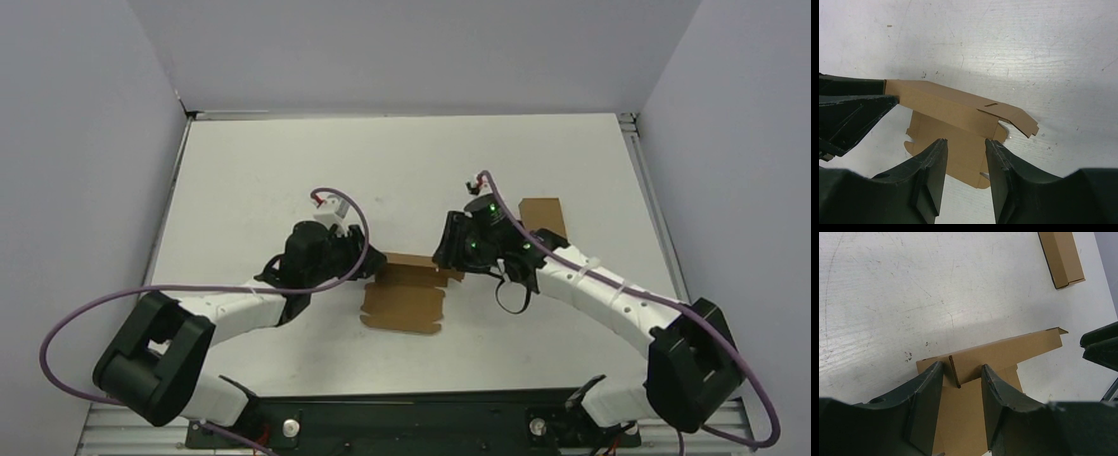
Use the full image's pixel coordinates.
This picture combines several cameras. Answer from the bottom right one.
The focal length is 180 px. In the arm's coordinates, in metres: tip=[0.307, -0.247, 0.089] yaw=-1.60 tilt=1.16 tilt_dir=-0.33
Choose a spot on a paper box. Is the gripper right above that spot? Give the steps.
Paper box: at (1006, 354)
Where the gripper would land: (961, 367)
Error right in the picture ~ 0.043 m
Error up in the picture ~ 0.013 m
Picture right, in the arm's axes = (cos(yaw), sin(yaw)) = (cos(-1.60), sin(-1.60)) = (-0.029, -1.000)
Picture up, in the arm's axes = (-sin(yaw), cos(yaw)) = (1.000, -0.029)
Move = error right * picture right + error up * picture up = 0.043 * (-0.029, -1.000) + 0.013 * (1.000, -0.029) = (0.012, -0.043) m
Goal = tip + move = (0.307, -0.247) + (0.012, -0.043) = (0.319, -0.290) m
Distance to move = sqrt(0.012**2 + (-0.043)**2) = 0.045 m
Lined up (within 0.02 m)? 0.045 >= 0.02, so no
